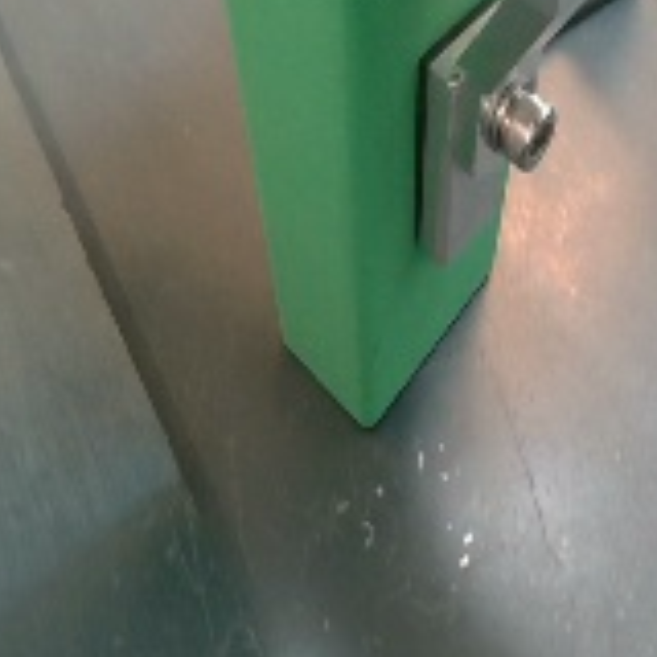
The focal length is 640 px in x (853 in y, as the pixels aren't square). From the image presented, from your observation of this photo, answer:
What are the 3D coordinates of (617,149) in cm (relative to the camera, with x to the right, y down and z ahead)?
(10.0, -4.6, 21.2)

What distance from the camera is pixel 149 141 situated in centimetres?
22.1

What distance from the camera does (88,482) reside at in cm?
14.1

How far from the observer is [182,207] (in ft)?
0.683

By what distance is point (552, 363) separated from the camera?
17.9cm

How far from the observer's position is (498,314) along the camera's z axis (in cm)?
18.7

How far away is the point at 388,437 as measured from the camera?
17.3cm

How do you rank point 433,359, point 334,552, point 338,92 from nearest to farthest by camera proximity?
point 338,92
point 334,552
point 433,359

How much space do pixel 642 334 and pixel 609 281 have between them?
0.016 meters

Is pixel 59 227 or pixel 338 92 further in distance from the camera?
pixel 59 227

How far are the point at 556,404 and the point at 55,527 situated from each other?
4.93 inches

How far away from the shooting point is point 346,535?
162 millimetres

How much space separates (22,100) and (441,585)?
187 millimetres

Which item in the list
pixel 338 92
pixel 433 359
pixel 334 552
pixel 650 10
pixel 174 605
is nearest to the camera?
pixel 338 92

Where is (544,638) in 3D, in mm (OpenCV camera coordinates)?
(51, 55, 150)

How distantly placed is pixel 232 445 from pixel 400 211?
0.068 meters

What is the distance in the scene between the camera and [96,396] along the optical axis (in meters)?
0.157

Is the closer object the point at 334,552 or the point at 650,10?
the point at 334,552

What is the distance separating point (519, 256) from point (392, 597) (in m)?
0.088

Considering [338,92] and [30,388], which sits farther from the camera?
[30,388]

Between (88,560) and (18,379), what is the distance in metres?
0.037

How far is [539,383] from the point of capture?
0.177 metres

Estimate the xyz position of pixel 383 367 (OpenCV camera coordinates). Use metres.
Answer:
(0.015, 0.008, 0.167)
